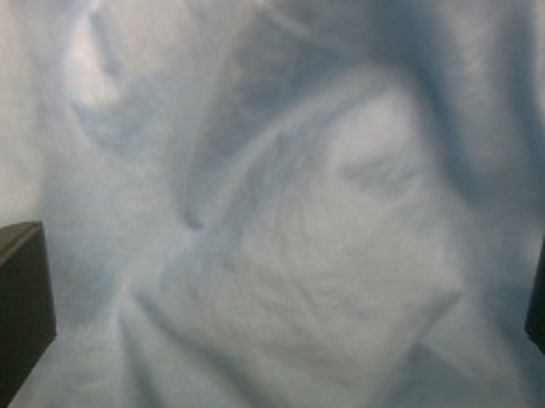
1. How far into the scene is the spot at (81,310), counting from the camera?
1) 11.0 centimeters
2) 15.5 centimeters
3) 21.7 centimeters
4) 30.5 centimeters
1
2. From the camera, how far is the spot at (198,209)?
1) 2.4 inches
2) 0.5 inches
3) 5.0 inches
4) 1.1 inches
3
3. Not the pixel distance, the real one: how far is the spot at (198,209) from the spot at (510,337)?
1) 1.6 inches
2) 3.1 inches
2
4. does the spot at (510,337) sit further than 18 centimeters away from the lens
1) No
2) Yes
1
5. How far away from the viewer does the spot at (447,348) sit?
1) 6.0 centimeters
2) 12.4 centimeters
2
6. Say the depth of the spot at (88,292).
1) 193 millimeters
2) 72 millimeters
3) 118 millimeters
3
